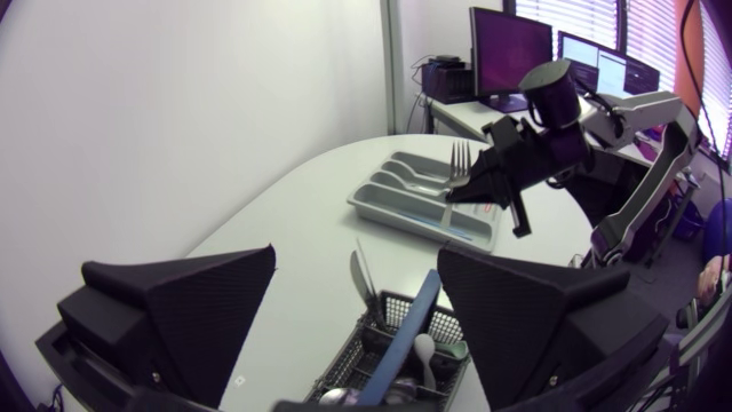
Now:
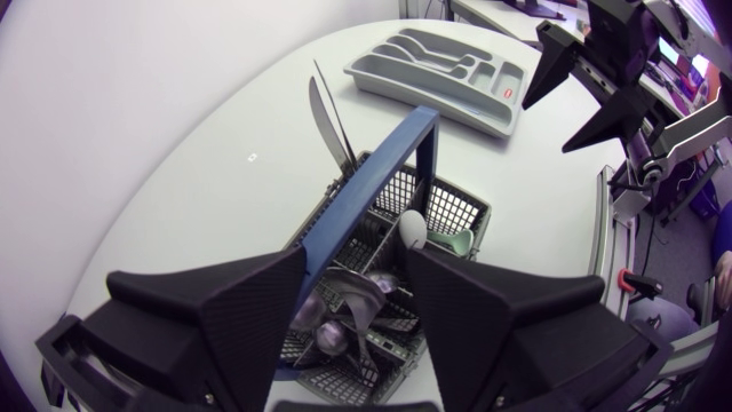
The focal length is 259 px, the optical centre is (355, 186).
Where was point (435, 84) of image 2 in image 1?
[425, 209]
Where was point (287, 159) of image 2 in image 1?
[302, 283]
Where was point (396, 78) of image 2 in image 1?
[391, 205]
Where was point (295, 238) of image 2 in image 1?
[337, 360]
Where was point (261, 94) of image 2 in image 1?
[268, 214]
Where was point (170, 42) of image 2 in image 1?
[185, 153]
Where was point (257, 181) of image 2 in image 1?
[276, 301]
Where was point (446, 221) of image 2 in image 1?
[445, 333]
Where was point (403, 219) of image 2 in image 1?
[417, 341]
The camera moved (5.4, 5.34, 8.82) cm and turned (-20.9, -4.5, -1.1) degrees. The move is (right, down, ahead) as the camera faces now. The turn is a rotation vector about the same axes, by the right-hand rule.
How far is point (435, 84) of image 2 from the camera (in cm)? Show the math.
In image 1: (425, 209)
Lens distortion: too large to triangulate
Depth by eye: about 48.9 cm
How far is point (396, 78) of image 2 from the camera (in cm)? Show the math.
In image 1: (391, 205)
Lens distortion: too large to triangulate
Depth by eye: about 54.0 cm
